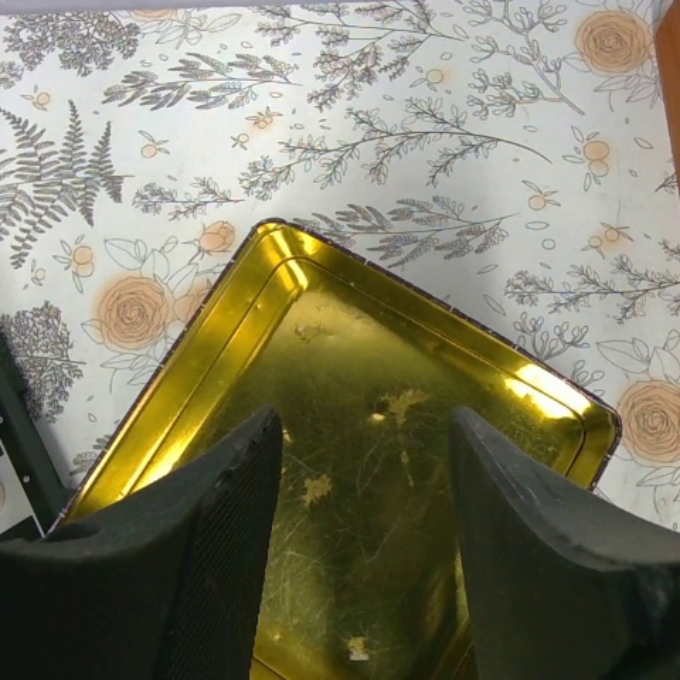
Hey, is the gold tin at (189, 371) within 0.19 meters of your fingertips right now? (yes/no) yes
